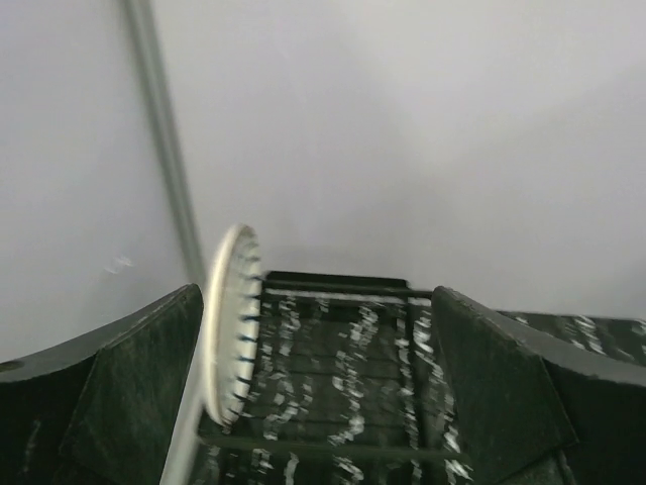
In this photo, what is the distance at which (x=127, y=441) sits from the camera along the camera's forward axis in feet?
0.301

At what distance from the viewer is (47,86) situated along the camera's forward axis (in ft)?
1.170

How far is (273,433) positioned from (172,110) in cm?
50.9

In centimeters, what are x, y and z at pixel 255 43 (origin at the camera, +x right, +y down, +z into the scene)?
(-8.7, -25.8, 49.8)

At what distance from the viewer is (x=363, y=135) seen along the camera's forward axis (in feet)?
1.887

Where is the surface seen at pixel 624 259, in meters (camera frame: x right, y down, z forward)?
(0.554, 0.024, 0.718)

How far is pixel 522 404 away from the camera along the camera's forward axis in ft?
0.276

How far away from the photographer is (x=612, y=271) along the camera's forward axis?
73.9cm

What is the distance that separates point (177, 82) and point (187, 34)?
66 millimetres

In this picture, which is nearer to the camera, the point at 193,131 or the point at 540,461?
the point at 540,461

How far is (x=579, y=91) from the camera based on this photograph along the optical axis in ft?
1.708

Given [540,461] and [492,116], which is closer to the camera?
[540,461]

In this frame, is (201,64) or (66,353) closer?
(66,353)

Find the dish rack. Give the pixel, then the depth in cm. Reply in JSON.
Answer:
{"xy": [338, 379], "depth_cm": 68.9}

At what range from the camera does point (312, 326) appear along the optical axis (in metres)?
0.769

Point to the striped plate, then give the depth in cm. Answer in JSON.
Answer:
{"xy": [232, 323], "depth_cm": 43.1}

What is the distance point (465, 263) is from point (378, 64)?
1.331 feet

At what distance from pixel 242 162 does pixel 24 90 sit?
31.1cm

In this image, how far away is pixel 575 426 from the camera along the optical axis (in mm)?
67
